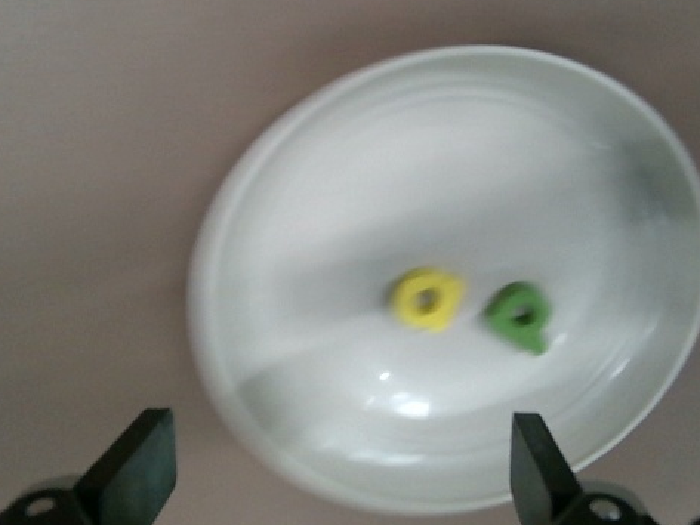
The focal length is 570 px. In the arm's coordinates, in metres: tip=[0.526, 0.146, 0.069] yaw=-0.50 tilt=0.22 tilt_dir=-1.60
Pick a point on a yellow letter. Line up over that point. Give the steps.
Yellow letter: at (428, 299)
Where the gripper would land: (338, 306)
Offset right in the image ~ 0.037 m
Offset up in the image ~ 0.001 m
Image right, in the arm's axes = (cos(yaw), sin(yaw)) = (cos(-0.50), sin(-0.50)) = (0.878, -0.479)
Image up, in the arm's axes = (-sin(yaw), cos(yaw)) = (0.479, 0.878)
Move = offset right * image right + offset up * image up = 0.037 * (0.878, -0.479) + 0.001 * (0.479, 0.878) = (0.033, -0.017) m
Goal = tip + move = (0.526, 0.146) + (0.033, -0.017) = (0.559, 0.129) m
Distance to move = sqrt(0.033**2 + (-0.017)**2) = 0.037 m
Lined up to begin with (within 0.02 m)? 0.037 >= 0.02, so no
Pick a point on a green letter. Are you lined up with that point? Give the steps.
Green letter: at (518, 315)
Where the gripper would land: (338, 306)
Offset right in the image ~ 0.077 m
Offset up in the image ~ -0.010 m
Image right, in the arm's axes = (cos(yaw), sin(yaw)) = (cos(-0.50), sin(-0.50)) = (0.878, -0.479)
Image up, in the arm's axes = (-sin(yaw), cos(yaw)) = (0.479, 0.878)
Move = offset right * image right + offset up * image up = 0.077 * (0.878, -0.479) + (-0.010) * (0.479, 0.878) = (0.063, -0.046) m
Goal = tip + move = (0.526, 0.146) + (0.063, -0.046) = (0.589, 0.100) m
Distance to move = sqrt(0.063**2 + (-0.046)**2) = 0.078 m
Lined up (within 0.02 m)? 0.078 >= 0.02, so no
